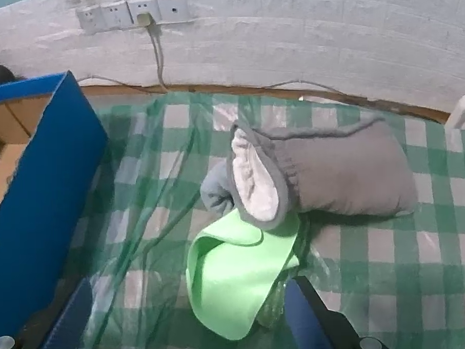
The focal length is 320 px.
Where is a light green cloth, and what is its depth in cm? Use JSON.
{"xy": [237, 262], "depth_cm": 26.2}
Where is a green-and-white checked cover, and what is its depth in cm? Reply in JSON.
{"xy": [436, 264], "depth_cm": 24.4}
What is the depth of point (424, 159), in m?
0.292
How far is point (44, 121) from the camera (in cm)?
26.4
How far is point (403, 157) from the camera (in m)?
0.279
